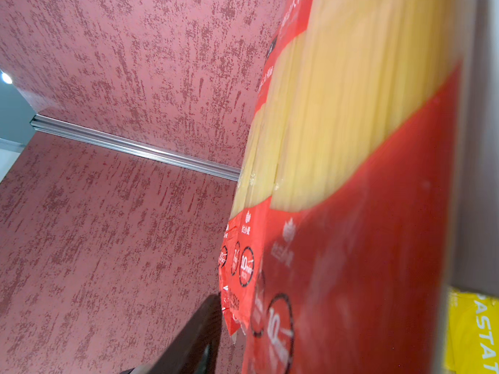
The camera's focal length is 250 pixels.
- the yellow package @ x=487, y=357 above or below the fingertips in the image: Below.
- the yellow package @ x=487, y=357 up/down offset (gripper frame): Down by 24 cm.
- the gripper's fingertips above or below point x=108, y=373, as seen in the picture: Above.
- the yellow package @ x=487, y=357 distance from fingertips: 36 cm.
